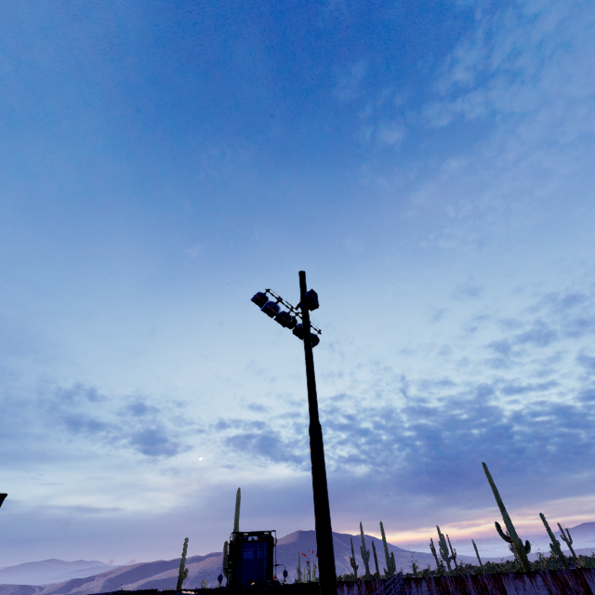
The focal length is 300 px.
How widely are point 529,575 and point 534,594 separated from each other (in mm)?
771

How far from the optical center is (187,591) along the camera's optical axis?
19125 mm

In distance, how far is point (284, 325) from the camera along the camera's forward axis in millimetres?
10000

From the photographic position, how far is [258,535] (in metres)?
12.8

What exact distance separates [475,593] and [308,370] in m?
18.8

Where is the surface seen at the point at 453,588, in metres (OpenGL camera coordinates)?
(8.77, -16.41, -16.75)

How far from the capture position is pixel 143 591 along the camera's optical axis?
15695 millimetres

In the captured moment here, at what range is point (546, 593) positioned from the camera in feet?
51.5

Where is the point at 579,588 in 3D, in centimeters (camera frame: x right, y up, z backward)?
(1470, -1519, -1550)

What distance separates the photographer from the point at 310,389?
8.15 m

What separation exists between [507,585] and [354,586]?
837 cm

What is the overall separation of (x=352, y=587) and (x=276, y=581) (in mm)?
10191

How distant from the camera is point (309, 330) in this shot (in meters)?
9.49

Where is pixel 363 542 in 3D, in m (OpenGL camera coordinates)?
(14.62, -54.66, -66.38)

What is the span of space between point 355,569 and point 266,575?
75.5 meters

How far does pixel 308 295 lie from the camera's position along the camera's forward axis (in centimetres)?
1025

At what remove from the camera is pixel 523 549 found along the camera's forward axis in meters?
24.8
